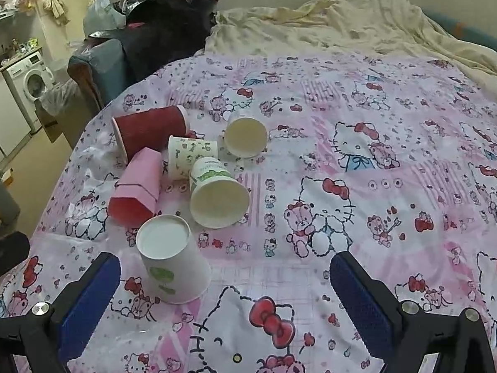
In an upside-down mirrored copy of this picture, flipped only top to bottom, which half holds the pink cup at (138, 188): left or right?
left

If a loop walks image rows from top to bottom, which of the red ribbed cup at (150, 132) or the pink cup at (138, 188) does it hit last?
the pink cup

